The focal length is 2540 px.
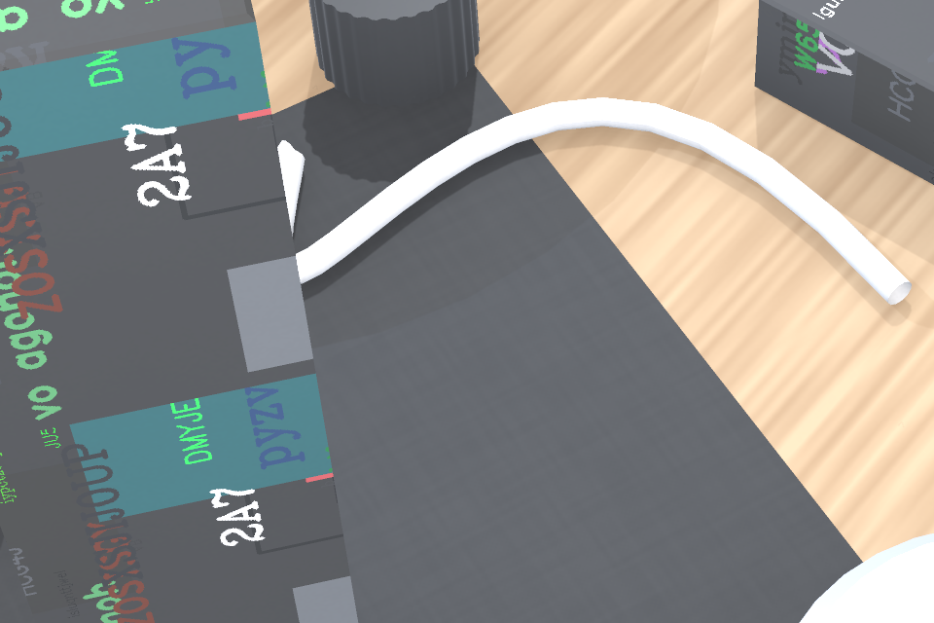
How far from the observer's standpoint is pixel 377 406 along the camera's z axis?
0.51 m

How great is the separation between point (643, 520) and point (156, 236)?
0.20 m

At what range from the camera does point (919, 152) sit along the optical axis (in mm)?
529

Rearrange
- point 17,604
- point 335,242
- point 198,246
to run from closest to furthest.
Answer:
1. point 198,246
2. point 17,604
3. point 335,242

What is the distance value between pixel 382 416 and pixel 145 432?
168 mm

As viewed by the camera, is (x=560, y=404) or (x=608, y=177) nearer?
(x=560, y=404)

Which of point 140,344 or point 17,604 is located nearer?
point 140,344

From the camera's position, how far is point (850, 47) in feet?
1.71

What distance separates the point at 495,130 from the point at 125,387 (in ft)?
0.73

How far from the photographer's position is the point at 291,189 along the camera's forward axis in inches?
21.09

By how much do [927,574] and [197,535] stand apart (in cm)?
14.0

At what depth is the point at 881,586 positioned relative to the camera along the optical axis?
43.5 centimetres

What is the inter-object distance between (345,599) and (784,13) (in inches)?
7.84

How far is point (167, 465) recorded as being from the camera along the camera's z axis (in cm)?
34.6

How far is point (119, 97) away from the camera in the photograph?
28.9cm

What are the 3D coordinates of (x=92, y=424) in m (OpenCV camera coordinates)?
(-0.049, 0.015, 0.336)

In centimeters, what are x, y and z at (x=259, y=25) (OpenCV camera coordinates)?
(-4.7, -6.4, 57.3)

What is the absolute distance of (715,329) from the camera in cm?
51.4

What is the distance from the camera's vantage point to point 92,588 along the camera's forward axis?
366 mm

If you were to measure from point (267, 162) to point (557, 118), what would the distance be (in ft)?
0.81

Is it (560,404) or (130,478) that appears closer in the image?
(130,478)

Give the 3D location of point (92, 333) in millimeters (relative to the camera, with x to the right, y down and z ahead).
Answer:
(-47, 3, 321)

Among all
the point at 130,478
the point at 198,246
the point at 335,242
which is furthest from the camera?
the point at 335,242
